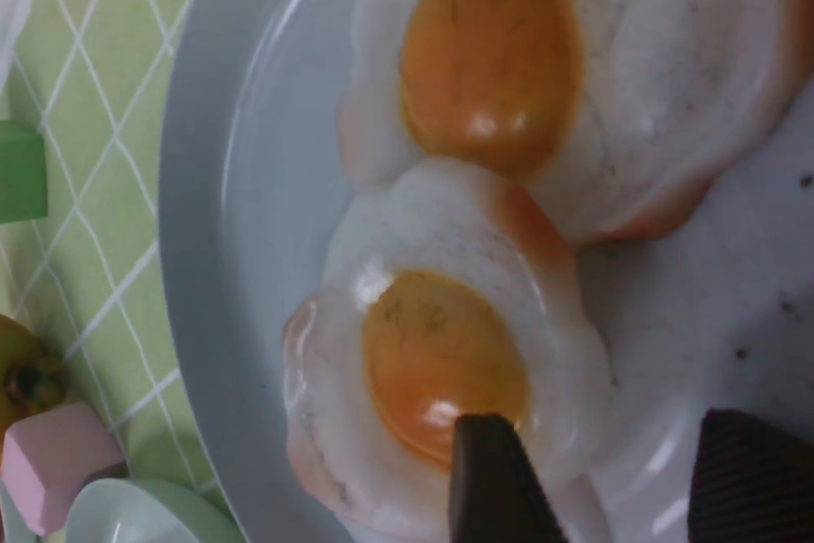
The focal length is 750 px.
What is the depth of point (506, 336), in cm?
13.2
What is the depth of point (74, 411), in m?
0.322
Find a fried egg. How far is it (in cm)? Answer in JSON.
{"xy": [599, 86], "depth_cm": 12.2}
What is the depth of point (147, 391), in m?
0.286
